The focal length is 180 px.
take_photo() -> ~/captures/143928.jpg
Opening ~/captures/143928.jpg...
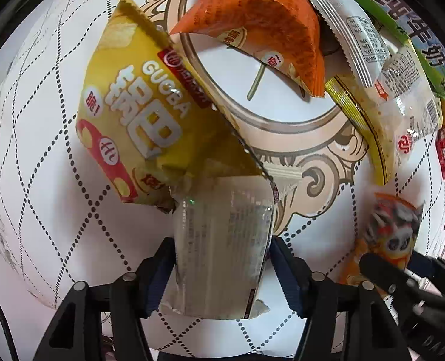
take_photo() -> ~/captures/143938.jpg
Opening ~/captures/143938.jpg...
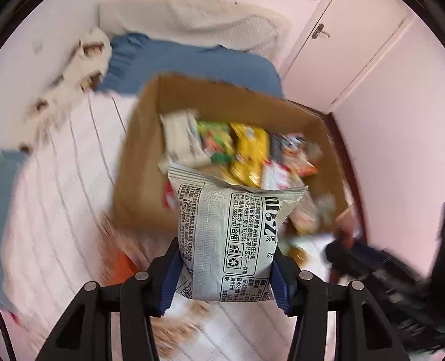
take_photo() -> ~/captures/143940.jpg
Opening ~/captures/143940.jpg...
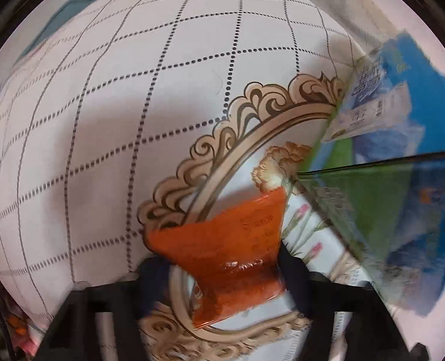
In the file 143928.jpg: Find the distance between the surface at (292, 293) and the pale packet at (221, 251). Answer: Estimated: 40 millimeters.
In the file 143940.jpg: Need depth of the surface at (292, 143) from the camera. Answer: 131 millimeters, roughly.
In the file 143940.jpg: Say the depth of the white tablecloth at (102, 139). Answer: Roughly 117 millimeters from the viewpoint.
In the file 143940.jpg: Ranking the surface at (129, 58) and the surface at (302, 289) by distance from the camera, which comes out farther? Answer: The farther one is the surface at (129, 58).
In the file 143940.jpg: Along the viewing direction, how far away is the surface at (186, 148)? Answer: 124 millimeters or so.
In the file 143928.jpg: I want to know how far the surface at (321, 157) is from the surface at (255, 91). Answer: approx 54 millimeters
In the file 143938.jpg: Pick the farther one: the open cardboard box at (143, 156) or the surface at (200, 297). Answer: the open cardboard box at (143, 156)
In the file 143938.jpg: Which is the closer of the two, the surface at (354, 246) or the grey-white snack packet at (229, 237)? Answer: The closer one is the grey-white snack packet at (229, 237).
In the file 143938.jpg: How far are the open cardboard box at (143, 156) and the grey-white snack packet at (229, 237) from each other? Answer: I'd say 219 millimeters.
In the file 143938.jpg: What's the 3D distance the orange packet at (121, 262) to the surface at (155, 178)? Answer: Around 149 millimeters, point to point.
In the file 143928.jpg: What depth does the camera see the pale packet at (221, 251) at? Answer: It's roughly 84 millimeters from the lens.
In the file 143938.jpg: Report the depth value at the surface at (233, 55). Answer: Close to 1125 millimeters.
